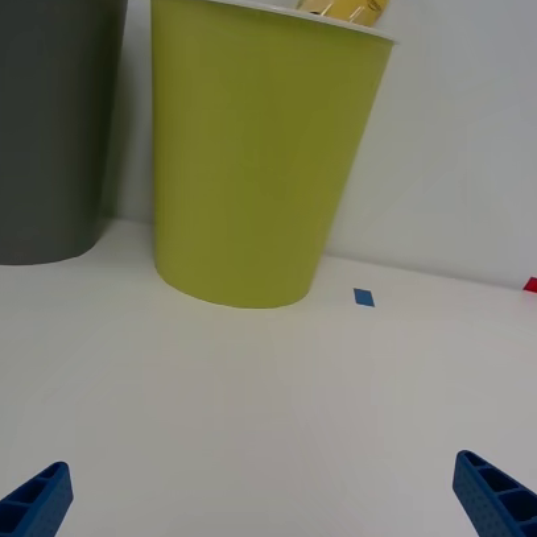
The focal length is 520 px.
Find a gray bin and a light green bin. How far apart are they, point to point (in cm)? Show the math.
Gray bin: at (20, 108), depth ≈ 38.8 cm
Light green bin: at (259, 149), depth ≈ 38.5 cm
Offset in the image plane ≈ 18.4 cm
Depth offset = 38.8 − 38.5 = 0.3 cm
Distance = √(offset in the image plane² + depth offset²) = √(18.4² + 0.3²) = 18.4 cm
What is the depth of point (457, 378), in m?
0.419
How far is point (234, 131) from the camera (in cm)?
37.8
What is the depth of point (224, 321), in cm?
43.3
